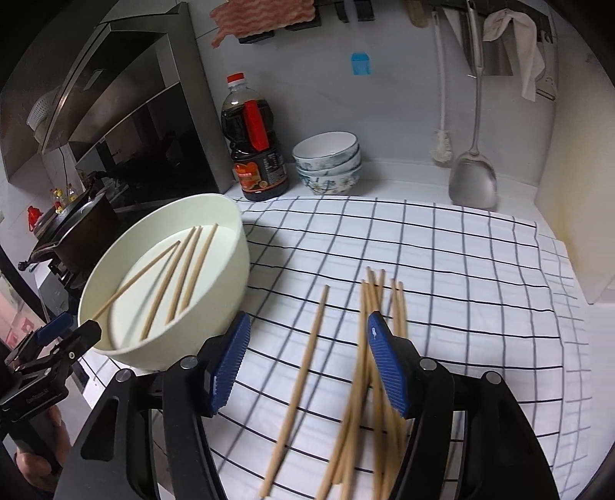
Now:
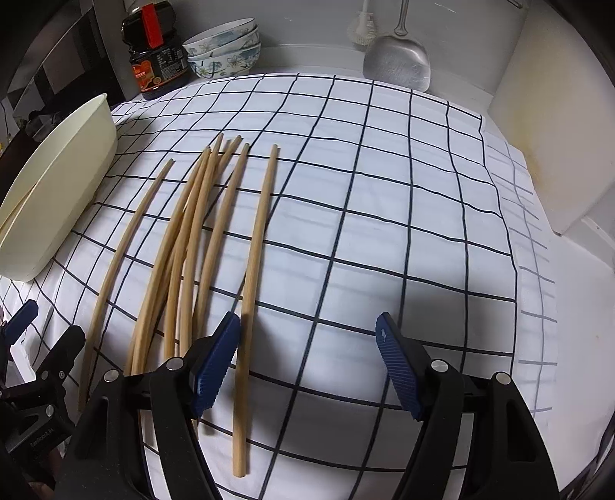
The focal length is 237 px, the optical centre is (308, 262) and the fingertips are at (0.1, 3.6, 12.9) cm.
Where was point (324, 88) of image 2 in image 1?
[430, 218]
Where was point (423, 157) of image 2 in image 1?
[504, 277]
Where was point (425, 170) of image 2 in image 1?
[507, 288]
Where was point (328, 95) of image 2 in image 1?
[434, 225]
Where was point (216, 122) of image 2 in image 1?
[351, 249]
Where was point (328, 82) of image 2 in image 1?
[431, 211]
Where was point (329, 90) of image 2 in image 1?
[433, 220]
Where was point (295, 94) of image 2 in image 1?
[409, 224]
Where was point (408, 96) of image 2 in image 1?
[487, 219]
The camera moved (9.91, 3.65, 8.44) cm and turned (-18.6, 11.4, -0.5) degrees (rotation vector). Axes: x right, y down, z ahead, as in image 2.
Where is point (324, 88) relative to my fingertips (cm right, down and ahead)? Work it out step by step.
Match in image 1: (430, 218)
Lens distortion: too large to triangulate
Depth ≈ 22.1 cm
Right of the camera ≈ 1.9 cm
Down from the camera ≈ -20.3 cm
Offset = (right, down, depth) − fingertips = (1.9, -20.3, 22.1) − (0.1, 3.6, 12.9) = (1.8, -23.9, 9.2) cm
Would closing now pinch that exact spot? no
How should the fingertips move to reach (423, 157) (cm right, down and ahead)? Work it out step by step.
Match in image 1: (504, 277)
Lens distortion: too large to triangulate
Depth ≈ 18.5 cm
Right of the camera ≈ 10.5 cm
Down from the camera ≈ -9.8 cm
Offset = (right, down, depth) − fingertips = (10.5, -9.8, 18.5) − (0.1, 3.6, 12.9) = (10.4, -13.4, 5.6) cm
Would closing now pinch that exact spot? no
